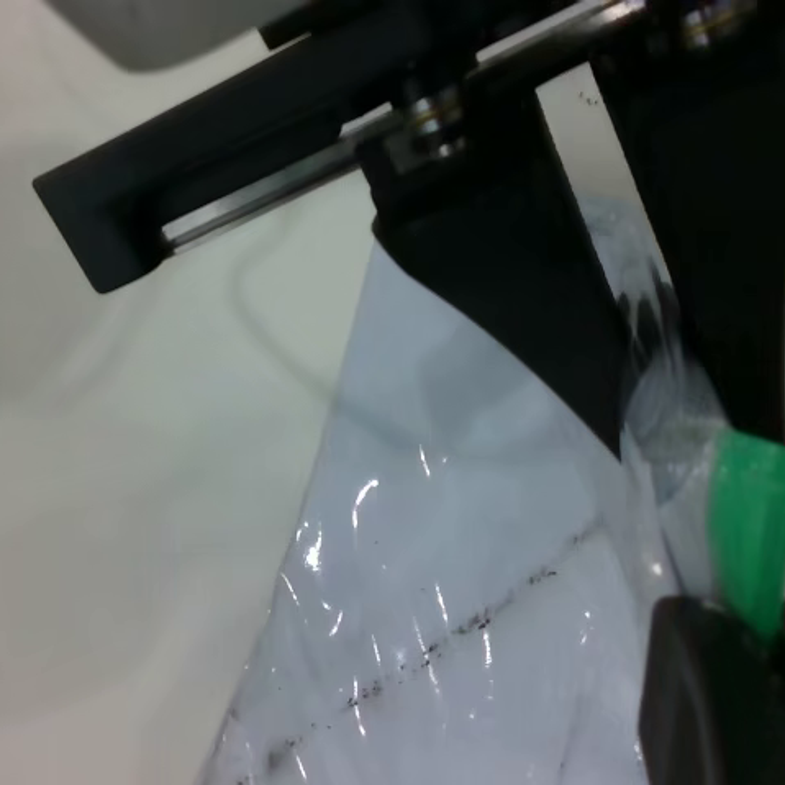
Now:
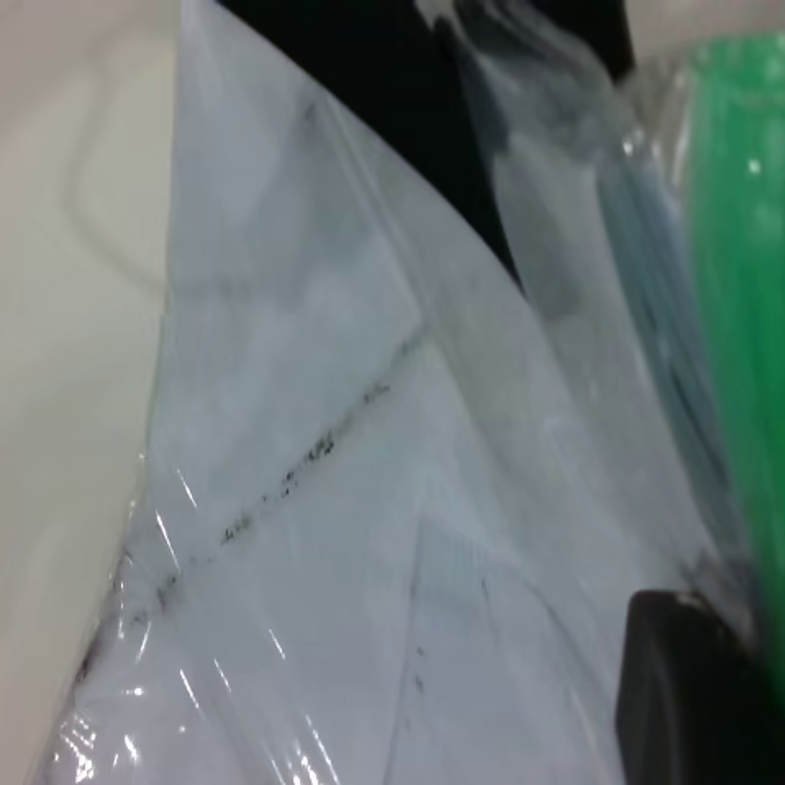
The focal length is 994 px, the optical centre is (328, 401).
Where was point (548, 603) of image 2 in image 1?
hidden
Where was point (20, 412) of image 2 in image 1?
[174, 461]
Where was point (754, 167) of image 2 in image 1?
out of view
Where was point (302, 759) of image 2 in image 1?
out of view
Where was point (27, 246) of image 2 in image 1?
[196, 307]
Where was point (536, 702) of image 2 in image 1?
out of view
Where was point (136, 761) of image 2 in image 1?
out of view
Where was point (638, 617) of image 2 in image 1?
on the gripper
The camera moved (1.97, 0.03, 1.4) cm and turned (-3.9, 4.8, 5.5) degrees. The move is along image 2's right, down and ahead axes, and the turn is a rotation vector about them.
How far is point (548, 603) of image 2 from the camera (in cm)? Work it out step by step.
Match in image 1: hidden, so can't triangulate
Depth by eye ≈ 25.7 cm
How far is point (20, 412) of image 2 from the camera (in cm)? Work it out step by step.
Match in image 1: (174, 461)
Lens distortion: small
Without the rotation = (174, 461) rotated by (3.9, -4.8, -5.5) degrees = (91, 412)
Disparity in x = 91 - 20 = 71 px
Pixels from centre = 91 - 328 = -237 px
Depth = (focal length * move right - pixels from centre * move ahead) / disparity = (994 * 1.97 - (-237) * 1.4) / 71 = (1958.18 - (-331.8)) / 71 = 2289.98 / 71 = 32.3 cm
